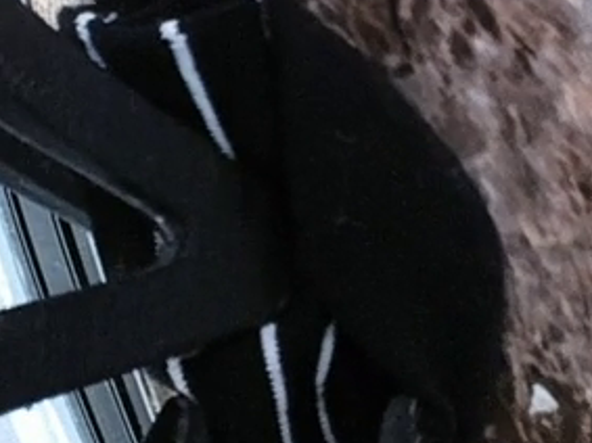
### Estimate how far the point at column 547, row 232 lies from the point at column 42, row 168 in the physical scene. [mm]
~59 mm

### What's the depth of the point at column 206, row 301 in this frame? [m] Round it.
Depth: 0.08 m.

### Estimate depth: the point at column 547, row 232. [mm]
72 mm.

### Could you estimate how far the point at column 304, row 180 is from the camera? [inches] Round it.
Depth: 3 in.

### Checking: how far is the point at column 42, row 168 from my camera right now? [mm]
Roughly 84 mm.

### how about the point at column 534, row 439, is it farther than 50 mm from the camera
Yes.

